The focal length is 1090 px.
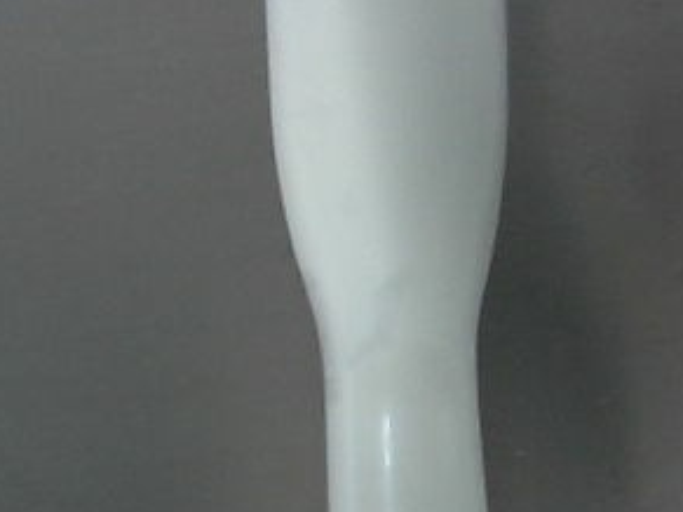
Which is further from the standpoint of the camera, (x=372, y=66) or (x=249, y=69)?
(x=249, y=69)

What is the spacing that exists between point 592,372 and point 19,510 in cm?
18.1

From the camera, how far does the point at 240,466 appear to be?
325 mm

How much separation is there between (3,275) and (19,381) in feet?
0.104

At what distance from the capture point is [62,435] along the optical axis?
31.9 centimetres

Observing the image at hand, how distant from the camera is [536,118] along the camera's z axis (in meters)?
0.355

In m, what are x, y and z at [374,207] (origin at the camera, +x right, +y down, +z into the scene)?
(0.005, -0.007, 0.166)

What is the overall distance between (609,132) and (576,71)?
2.2cm

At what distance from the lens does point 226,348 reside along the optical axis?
32.9cm

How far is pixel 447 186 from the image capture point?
0.168 meters

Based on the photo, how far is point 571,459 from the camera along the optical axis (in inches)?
13.44

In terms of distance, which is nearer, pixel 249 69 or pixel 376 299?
pixel 376 299

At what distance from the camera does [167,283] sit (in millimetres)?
329

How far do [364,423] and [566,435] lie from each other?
0.647 ft

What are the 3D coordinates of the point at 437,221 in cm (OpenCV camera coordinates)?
(1.5, -0.5, 16.7)

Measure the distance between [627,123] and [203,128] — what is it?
5.42 inches

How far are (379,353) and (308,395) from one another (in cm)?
17.2

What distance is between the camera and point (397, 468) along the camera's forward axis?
15.6cm

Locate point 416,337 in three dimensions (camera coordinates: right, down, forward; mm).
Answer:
(11, 12, 163)

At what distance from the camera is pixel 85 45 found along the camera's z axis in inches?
13.19
